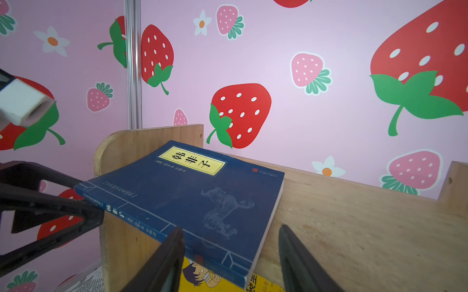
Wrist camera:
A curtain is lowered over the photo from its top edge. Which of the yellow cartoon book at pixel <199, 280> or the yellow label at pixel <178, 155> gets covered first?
the yellow label
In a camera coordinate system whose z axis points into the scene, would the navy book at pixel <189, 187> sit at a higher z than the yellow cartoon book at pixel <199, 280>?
no
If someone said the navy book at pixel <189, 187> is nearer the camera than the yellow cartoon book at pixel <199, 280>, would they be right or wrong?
right
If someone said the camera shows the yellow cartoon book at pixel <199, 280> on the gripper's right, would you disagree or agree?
disagree
